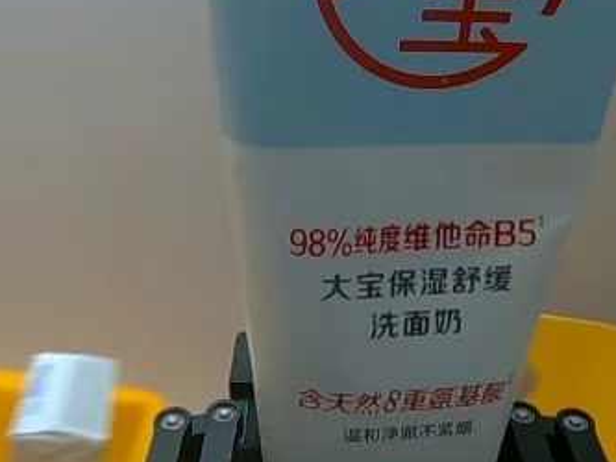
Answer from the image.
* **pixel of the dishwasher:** not in view
